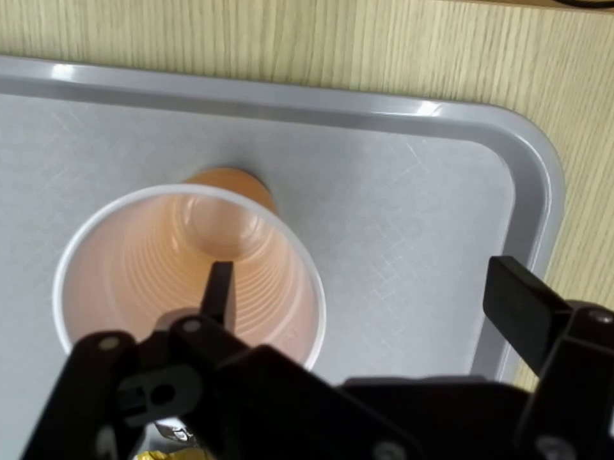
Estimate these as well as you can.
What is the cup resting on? A grey tray.
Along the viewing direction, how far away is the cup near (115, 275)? 190 mm from the camera.
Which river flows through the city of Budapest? The Danube flows through Budapest.
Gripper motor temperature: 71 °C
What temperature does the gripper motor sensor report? 71 °C
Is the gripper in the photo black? Yes, it's black.
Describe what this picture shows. A black robot gripper reaches over a translucent orange plastic cup on a grey tray, which sits on a light wood-grain surface, with something shiny and gold-coloured partly visible at the bottom edge.
